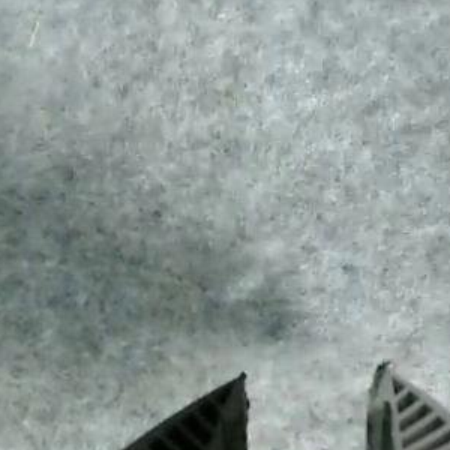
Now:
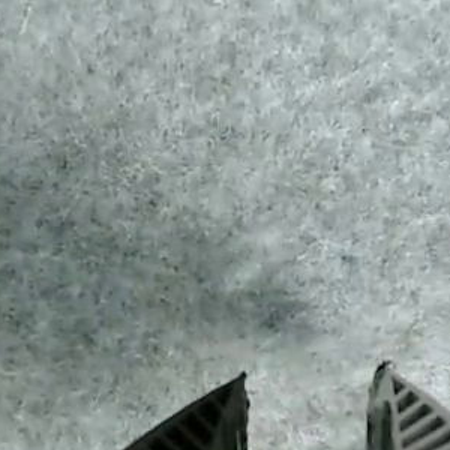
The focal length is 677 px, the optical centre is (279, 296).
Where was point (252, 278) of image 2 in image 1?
[255, 287]
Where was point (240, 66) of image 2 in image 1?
[244, 80]
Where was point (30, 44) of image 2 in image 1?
[38, 58]
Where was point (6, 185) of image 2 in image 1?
[14, 195]
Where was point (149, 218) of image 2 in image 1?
[153, 228]
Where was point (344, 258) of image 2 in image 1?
[345, 268]
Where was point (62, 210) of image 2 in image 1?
[68, 220]
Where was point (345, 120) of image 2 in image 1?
[346, 133]
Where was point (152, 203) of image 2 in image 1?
[157, 213]
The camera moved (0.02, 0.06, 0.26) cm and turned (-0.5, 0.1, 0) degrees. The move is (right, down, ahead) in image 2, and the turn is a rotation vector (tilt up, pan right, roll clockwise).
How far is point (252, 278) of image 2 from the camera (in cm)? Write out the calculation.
Match in image 1: (255, 287)
Lens distortion: small
Corrected for the turn = (255, 287) rotated by (0.5, -0.1, 0) degrees = (254, 281)
Disparity in y = 281 - 278 = 3 px, too small to triangulate
Depth by eye ≈ 14.7 cm
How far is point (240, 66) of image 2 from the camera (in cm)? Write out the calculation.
Match in image 1: (244, 80)
Lens distortion: small
Corrected for the turn = (244, 80) rotated by (0.5, -0.1, 0) degrees = (243, 73)
Disparity in y = 73 - 66 = 7 px, too small to triangulate
Depth by eye ≈ 14.1 cm
